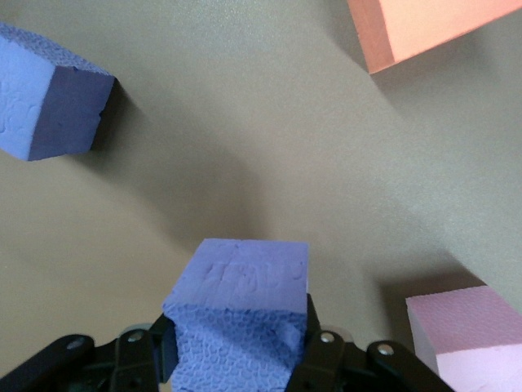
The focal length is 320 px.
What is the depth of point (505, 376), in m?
0.18
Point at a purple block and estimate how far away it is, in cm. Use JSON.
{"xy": [55, 93], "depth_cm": 17.4}
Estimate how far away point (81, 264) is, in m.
0.27
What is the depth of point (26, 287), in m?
0.28
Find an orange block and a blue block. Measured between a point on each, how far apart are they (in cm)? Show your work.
Orange block: pixel (395, 28), depth ~ 14.2 cm
Blue block: pixel (236, 302), depth ~ 12.8 cm
Difference across the image ~ 13.8 cm
Depth difference = 14.2 - 12.8 = 1.4 cm
Distance = sqrt(difference across the image**2 + depth difference**2) = sqrt(13.8**2 + 1.4**2) = 13.9 cm
